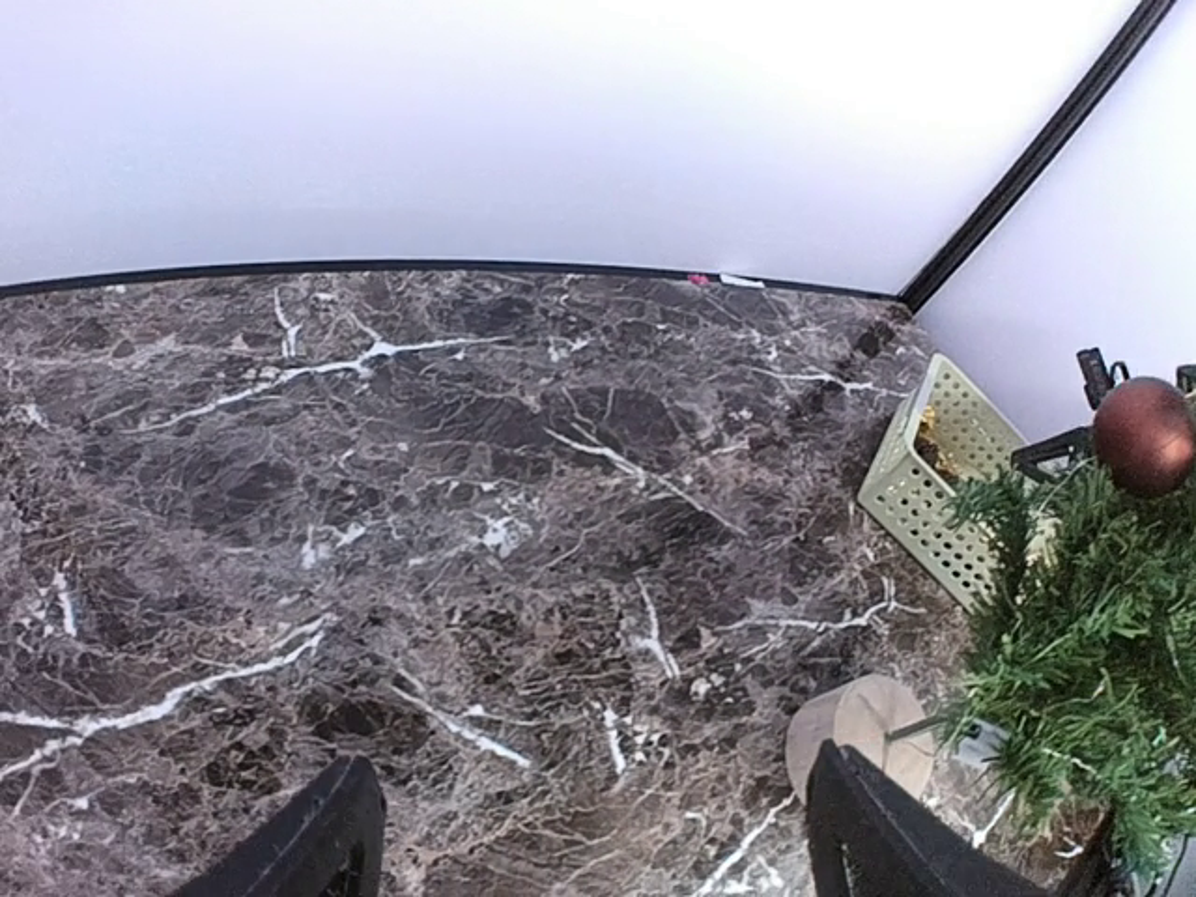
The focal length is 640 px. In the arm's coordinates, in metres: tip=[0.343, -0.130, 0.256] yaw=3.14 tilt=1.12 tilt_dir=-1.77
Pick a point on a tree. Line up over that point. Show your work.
Tree: at (1079, 645)
Where the gripper would land: (408, 842)
Error right in the image ≈ 0.202 m
Error up in the image ≈ 0.040 m
Image right, in the arm's axes = (cos(yaw), sin(yaw)) = (cos(3.14), sin(3.14)) = (-1.000, 0.002)
Image up, in the arm's axes = (-sin(yaw), cos(yaw)) = (-0.002, -1.000)
Move = error right × image right + error up × image up = 0.202 × (-1.000, 0.002) + 0.040 × (-0.002, -1.000) = (-0.202, -0.040) m
New position = tip + move = (0.343, -0.130) + (-0.202, -0.040) = (0.141, -0.170) m
Length of the move = √((-0.202)² + (-0.040)²) = 0.206 m
Lined up to begin with (within 0.02 m)? 0.206 ≥ 0.02, so no
